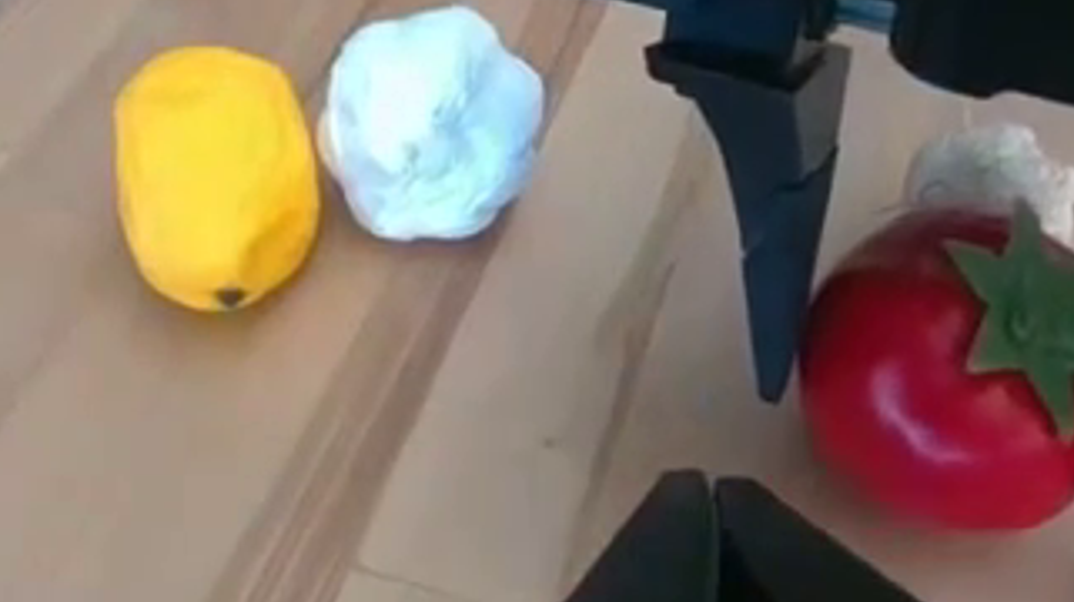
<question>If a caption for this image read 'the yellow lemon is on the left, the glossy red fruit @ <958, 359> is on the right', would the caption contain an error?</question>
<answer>no</answer>
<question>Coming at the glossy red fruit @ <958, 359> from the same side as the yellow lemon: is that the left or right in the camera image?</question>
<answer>left</answer>
